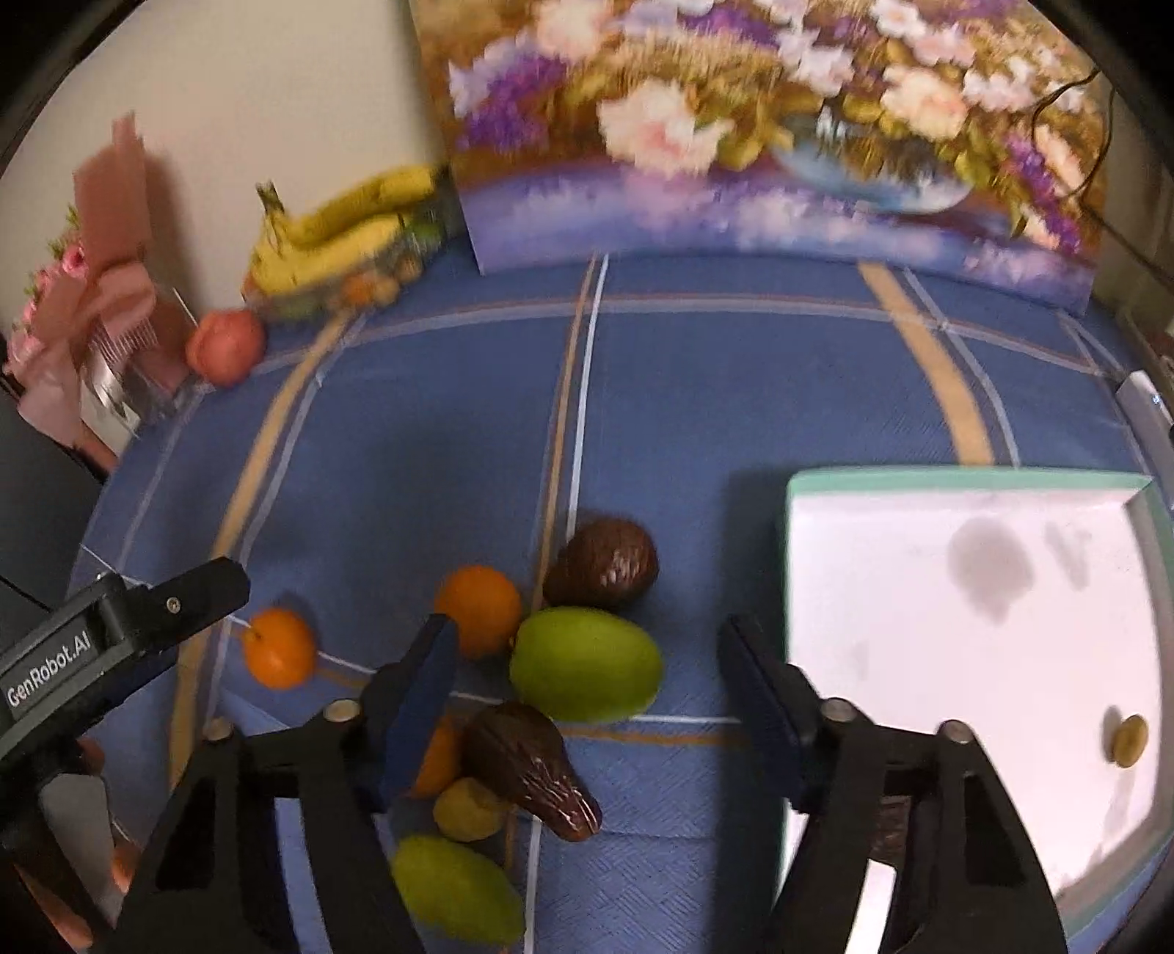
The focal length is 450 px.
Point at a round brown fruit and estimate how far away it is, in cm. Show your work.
Location: (602, 563)
Endpoints: (556, 558), (659, 568)
Size in the image = sqrt((659 - 556)^2 + (568 - 558)^2) = 103 px
Real size: about 3.7 cm
Distance from the camera = focal length * real size / size in the image = 450 * 3.7 / 103 = 16.2 cm
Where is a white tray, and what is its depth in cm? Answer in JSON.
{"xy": [969, 481], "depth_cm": 13.8}
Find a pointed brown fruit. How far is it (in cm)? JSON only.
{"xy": [536, 771], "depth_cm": 12.2}
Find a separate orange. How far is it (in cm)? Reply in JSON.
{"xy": [279, 648], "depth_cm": 15.6}
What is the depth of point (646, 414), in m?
0.21
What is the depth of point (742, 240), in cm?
26.4
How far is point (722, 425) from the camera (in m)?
0.20
